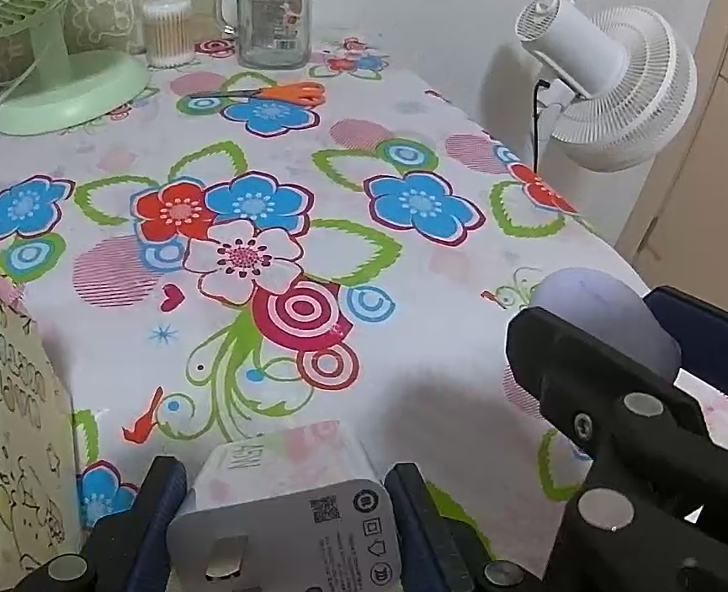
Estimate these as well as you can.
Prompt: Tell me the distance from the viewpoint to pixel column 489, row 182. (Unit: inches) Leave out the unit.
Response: 15.3

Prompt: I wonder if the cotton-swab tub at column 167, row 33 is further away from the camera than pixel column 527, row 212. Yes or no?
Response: yes

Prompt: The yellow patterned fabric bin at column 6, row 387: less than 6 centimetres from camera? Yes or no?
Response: no

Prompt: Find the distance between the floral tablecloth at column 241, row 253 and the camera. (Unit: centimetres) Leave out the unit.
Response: 30.0

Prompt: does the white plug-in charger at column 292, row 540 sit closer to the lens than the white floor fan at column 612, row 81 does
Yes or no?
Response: yes

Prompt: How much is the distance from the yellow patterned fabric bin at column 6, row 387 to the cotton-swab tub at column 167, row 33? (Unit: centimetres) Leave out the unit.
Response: 47.9

